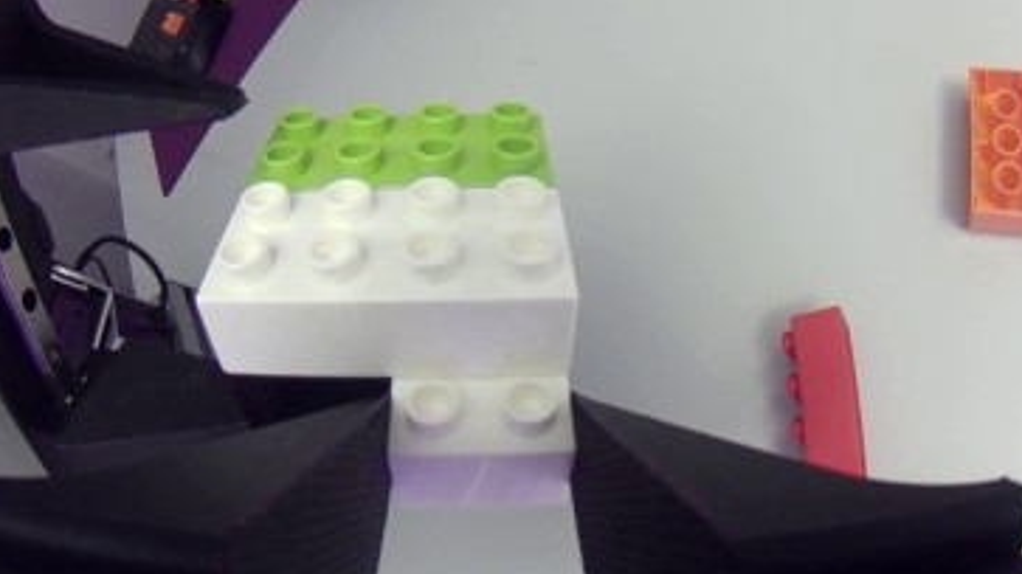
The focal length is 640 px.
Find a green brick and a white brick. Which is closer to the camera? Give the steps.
Green brick: at (381, 147), depth ≈ 13.8 cm
White brick: at (375, 279), depth ≈ 10.5 cm
Compare the depths: 10.5 < 13.8
Answer: white brick
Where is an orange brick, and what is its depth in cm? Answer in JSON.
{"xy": [1006, 88], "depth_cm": 18.8}
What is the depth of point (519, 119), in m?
0.141
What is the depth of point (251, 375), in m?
0.114
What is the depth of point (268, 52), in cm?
64.5
